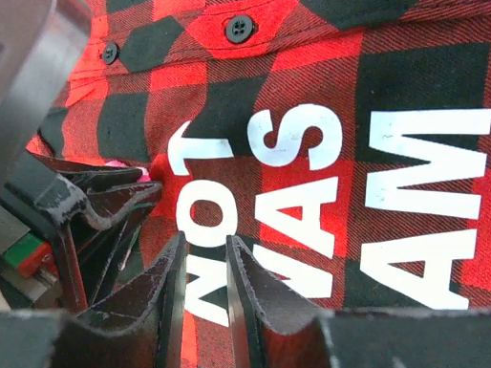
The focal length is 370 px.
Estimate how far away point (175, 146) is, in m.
0.190
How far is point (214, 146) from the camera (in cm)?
17.6
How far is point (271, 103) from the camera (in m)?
0.157
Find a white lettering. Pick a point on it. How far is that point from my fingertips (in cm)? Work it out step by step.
Where the fingertips would meet: at (206, 244), depth ≈ 14.9 cm
White lettering: at (438, 248), depth ≈ 12.5 cm
Ahead = object depth − fingertip depth = 12.5 − 14.9 = -2.4 cm
Right of the fingertips ≈ 7.9 cm
Down from the fingertips ≈ -0.2 cm
Total distance = √(ahead² + right² + down²) = √((-2.4)² + 7.9² + (-0.2)²) = 8.3 cm
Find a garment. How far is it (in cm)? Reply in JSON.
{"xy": [345, 139], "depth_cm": 14.0}
